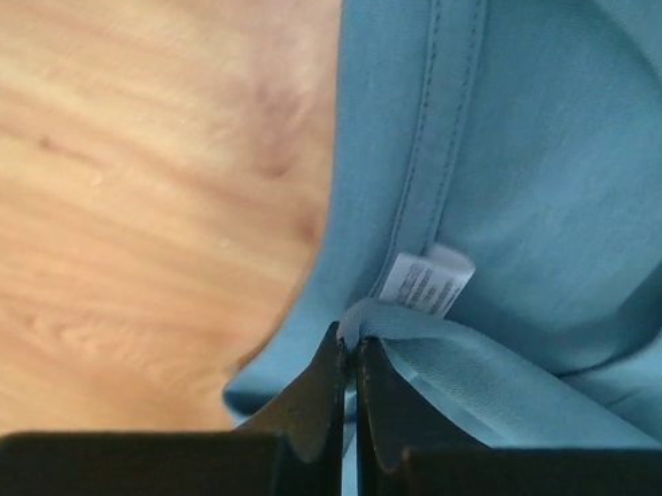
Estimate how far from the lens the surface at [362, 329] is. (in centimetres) Roughly 14.1 centimetres
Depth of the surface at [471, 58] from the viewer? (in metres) Roughly 0.108 metres
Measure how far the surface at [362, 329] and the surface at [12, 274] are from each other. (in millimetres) Roughly 128 millimetres
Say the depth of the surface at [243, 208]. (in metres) Roughly 0.147 metres
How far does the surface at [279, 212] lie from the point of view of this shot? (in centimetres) Roughly 14.5 centimetres
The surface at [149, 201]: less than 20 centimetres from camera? Yes
